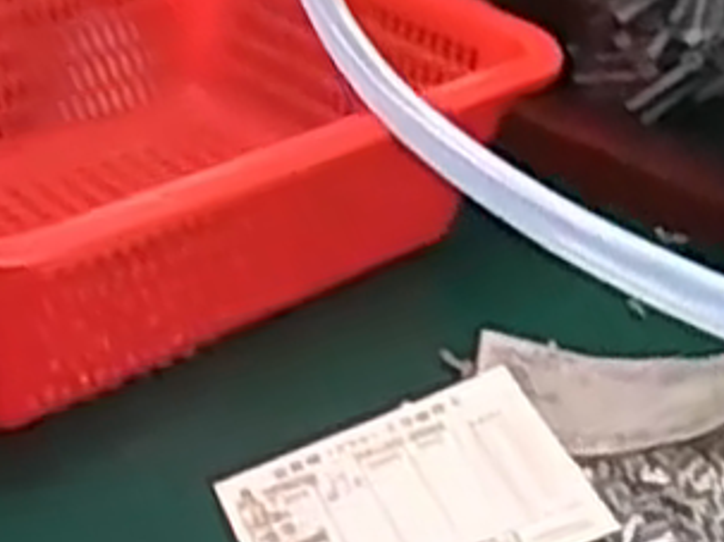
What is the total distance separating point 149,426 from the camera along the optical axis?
0.637 m

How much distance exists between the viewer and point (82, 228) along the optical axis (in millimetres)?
564

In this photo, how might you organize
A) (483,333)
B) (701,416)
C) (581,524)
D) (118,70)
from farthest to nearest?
(118,70) > (483,333) > (701,416) > (581,524)

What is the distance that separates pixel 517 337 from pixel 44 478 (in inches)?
7.51

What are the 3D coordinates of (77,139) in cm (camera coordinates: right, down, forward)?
(-13.6, -6.3, 84.3)

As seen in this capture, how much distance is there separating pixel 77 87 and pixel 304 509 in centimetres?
31.6

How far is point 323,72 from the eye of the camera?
89.4cm

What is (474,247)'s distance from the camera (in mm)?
740

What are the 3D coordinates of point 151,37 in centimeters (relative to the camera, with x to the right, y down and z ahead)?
(-10.4, -11.5, 86.8)

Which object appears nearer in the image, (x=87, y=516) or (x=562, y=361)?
(x=87, y=516)

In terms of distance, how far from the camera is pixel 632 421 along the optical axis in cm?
62.9

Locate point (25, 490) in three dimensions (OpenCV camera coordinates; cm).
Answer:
(-12.1, 7.9, 63.1)

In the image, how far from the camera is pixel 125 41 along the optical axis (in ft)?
2.773

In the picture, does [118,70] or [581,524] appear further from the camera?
[118,70]

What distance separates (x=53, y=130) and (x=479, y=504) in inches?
13.53

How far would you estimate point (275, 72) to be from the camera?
89.0 cm

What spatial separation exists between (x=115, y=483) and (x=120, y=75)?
28.6 centimetres

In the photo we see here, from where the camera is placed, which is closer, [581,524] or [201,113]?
[581,524]

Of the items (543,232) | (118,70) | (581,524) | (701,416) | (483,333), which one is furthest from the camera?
(118,70)

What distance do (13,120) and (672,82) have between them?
32.2cm

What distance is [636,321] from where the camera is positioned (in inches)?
27.71

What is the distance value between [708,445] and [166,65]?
1.262 feet

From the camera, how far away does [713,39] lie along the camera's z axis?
2.839ft
